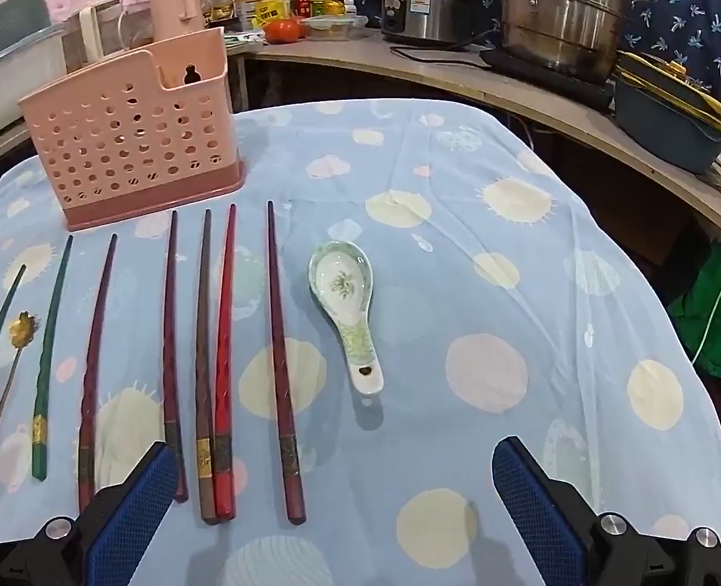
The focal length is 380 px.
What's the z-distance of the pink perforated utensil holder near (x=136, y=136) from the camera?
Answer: Looking through the camera, the pink perforated utensil holder near (x=136, y=136) is about 25.7 cm away.
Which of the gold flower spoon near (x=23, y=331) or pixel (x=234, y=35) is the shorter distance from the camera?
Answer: Of the gold flower spoon near (x=23, y=331) and pixel (x=234, y=35), the shallower in depth is the gold flower spoon near (x=23, y=331).
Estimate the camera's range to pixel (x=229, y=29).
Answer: From the lens, pixel (x=229, y=29) is about 92.7 cm away.
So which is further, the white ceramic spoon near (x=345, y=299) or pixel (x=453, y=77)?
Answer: Between the white ceramic spoon near (x=345, y=299) and pixel (x=453, y=77), the one lying at greater depth is pixel (x=453, y=77).
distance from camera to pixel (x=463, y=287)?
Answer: Looking through the camera, pixel (x=463, y=287) is about 23.4 cm away.
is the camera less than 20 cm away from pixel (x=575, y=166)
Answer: no
